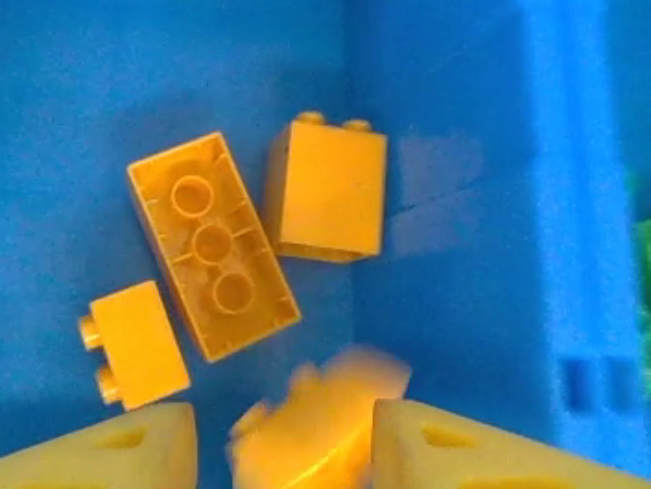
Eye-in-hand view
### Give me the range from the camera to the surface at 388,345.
Around 9.0 inches.

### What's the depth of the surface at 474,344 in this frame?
The surface at 474,344 sits about 7.2 inches away.

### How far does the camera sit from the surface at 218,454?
9.2 inches from the camera.

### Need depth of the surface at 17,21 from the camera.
9.0 inches or so.

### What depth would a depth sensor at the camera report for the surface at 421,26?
Roughly 8.3 inches.

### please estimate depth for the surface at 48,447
I'd estimate 3.0 inches.

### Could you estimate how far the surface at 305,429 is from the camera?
Approximately 5.0 inches.

